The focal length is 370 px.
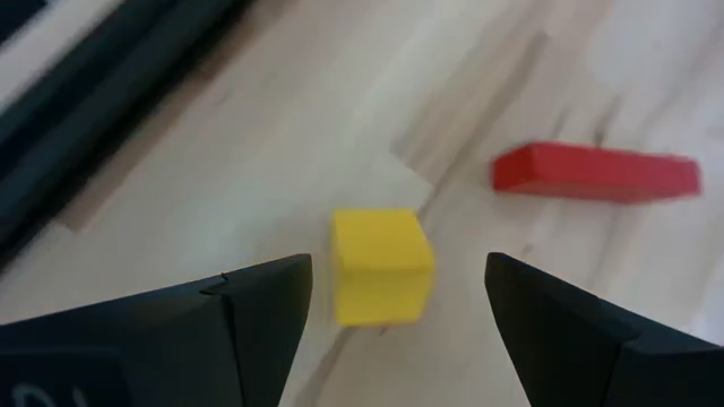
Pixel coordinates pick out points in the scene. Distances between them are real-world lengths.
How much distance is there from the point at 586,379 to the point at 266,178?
103mm

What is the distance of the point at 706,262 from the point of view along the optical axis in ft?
0.539

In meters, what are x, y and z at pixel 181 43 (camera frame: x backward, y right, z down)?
(-0.117, -0.059, -0.053)

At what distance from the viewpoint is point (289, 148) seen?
5.05 inches

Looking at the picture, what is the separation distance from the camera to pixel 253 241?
122mm

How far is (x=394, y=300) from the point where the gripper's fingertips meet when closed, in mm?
10

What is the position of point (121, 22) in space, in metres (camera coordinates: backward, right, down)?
(-0.109, -0.074, -0.056)

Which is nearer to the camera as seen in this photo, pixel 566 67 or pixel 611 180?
pixel 611 180

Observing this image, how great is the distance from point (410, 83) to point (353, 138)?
0.107 ft

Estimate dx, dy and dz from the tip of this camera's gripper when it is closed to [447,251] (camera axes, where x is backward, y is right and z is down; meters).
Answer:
(-0.027, 0.020, -0.003)

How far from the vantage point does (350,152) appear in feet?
0.437

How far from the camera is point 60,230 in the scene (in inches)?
4.31

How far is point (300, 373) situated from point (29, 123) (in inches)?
4.25

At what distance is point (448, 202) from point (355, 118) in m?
0.047

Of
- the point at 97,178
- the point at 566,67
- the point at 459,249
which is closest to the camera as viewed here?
the point at 97,178

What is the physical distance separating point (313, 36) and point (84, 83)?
0.245ft

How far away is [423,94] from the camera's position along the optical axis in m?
0.143

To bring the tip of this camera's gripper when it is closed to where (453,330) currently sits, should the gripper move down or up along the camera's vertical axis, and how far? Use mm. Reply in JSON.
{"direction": "down", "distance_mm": 26}

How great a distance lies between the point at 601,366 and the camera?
0.201 ft

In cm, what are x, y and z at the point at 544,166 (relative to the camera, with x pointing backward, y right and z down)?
(-12.5, 6.1, -1.4)

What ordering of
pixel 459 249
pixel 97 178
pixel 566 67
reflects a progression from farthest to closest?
pixel 566 67
pixel 459 249
pixel 97 178

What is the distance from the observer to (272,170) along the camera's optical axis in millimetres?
126

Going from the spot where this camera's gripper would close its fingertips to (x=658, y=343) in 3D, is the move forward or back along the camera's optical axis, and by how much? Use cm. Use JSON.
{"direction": "back", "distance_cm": 5.3}

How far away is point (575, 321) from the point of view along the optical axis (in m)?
0.067

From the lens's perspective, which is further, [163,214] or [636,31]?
[636,31]

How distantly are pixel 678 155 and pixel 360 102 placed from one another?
152mm

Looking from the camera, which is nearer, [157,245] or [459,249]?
[157,245]
